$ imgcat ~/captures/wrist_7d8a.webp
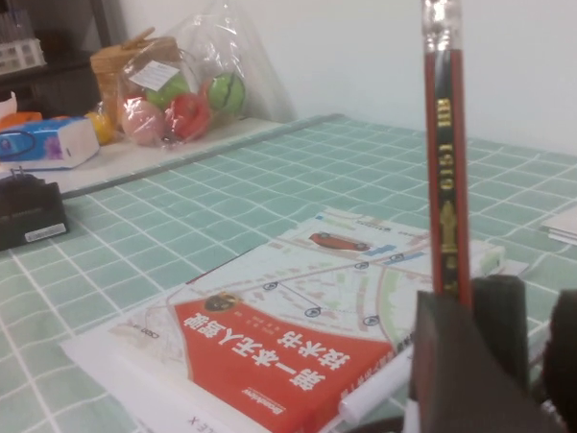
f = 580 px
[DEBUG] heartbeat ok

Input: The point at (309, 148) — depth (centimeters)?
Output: 79.7 cm
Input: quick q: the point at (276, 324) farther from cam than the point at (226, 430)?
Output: yes
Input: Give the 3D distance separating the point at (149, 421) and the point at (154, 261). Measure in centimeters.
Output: 20.9 cm
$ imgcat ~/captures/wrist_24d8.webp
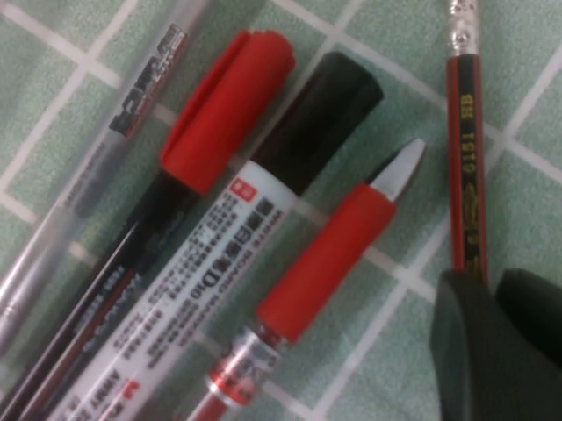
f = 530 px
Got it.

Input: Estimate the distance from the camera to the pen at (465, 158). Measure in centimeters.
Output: 12.5 cm
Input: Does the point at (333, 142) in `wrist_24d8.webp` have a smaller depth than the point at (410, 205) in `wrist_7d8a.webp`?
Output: yes
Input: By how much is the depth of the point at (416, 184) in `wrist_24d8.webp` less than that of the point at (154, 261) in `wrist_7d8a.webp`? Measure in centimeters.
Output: 39.4 cm
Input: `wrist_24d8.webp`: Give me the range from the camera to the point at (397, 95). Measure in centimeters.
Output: 13.8 cm
